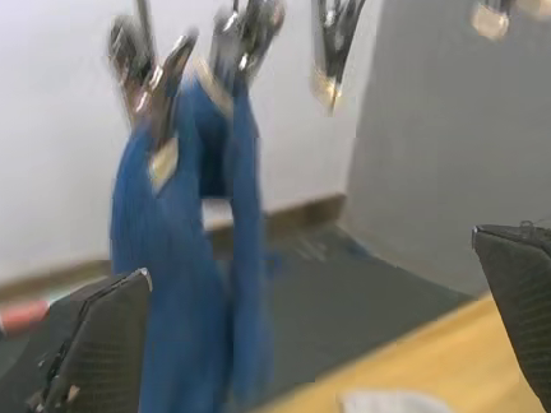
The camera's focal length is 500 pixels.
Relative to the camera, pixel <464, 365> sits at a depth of 36.7 centimeters.
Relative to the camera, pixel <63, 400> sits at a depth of 6.4 centimeters.
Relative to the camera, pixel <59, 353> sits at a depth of 6.9 centimeters.
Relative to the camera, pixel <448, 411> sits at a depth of 32.6 centimeters.
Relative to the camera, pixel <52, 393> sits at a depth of 6.2 centimeters.
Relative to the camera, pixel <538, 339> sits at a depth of 8.4 centimeters.
